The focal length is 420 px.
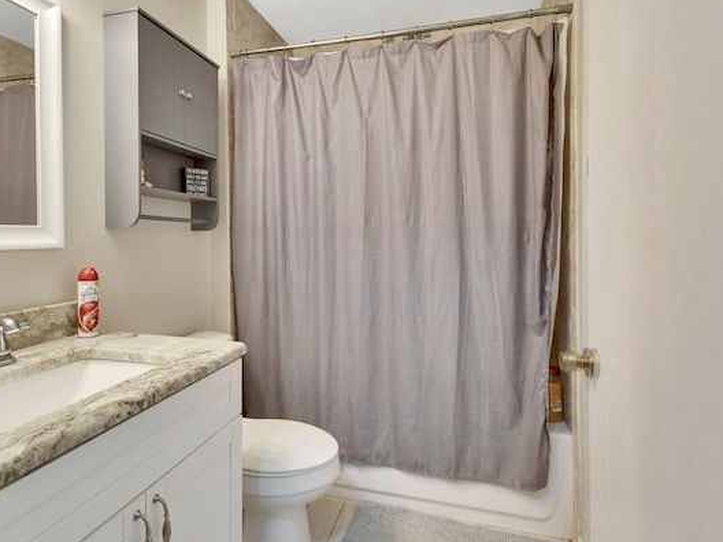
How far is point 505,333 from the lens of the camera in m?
1.74

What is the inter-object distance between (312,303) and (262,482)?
31.8 inches

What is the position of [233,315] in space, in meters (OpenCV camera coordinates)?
(-0.64, 0.22, 2.10)

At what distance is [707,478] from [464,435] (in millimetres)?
1417

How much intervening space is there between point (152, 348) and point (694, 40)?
4.10ft

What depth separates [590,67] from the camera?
102cm

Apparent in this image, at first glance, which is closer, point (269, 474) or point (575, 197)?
point (269, 474)

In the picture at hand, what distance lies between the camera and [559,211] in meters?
1.71

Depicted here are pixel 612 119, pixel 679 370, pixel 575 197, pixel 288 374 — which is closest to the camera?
pixel 679 370

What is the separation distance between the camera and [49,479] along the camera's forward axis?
63cm

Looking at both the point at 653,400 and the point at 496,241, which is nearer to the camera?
the point at 653,400

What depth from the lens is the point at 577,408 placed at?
1600 millimetres

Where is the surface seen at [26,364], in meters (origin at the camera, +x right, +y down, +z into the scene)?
(-0.81, 0.23, 1.01)

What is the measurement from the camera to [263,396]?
2.02m

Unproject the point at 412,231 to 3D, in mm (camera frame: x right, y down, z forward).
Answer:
(225, -170, 1853)

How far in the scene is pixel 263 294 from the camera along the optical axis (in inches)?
79.6

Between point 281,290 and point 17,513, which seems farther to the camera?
point 281,290

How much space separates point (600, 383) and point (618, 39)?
0.68 metres

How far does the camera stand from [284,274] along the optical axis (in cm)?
201

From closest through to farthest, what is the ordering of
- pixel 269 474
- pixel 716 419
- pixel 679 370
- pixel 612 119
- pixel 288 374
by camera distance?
pixel 716 419 < pixel 679 370 < pixel 612 119 < pixel 269 474 < pixel 288 374

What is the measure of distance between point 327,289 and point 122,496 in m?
1.26

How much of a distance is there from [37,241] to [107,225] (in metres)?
0.27

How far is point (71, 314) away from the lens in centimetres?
129
